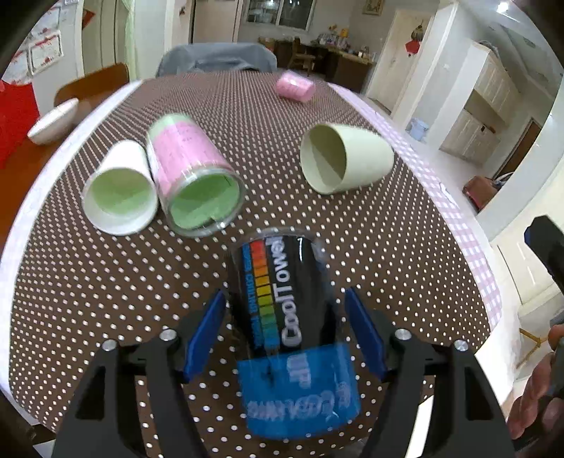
pixel of the small pink cup ... column 295, row 86
the dotted tablecloth located at column 405, row 268 observed depth (cm) ... 20.4
more distant of point column 428, row 352 / point column 341, row 60 ... point column 341, row 60
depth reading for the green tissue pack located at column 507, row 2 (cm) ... no green tissue pack in this image
point column 206, row 343-the white cup located at column 120, row 190 closer to camera ... point column 206, row 343
